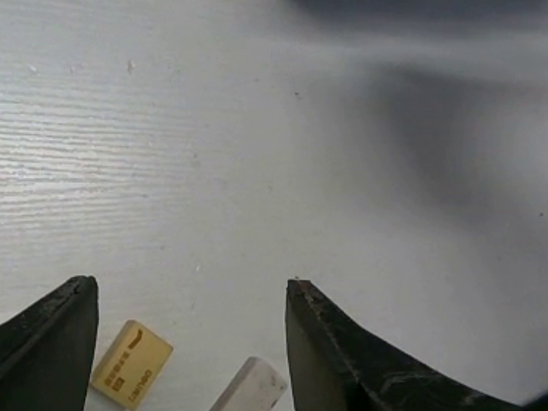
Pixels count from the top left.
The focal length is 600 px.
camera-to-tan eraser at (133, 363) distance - 25 cm
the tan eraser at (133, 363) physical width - 2 cm
